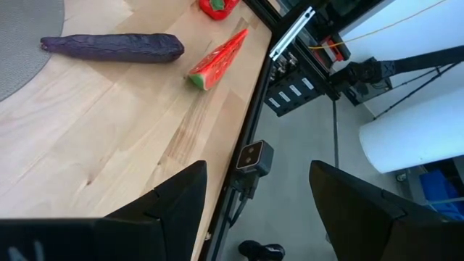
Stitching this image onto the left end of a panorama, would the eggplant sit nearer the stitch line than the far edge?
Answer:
No.
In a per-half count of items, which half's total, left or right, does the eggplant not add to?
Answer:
Right.
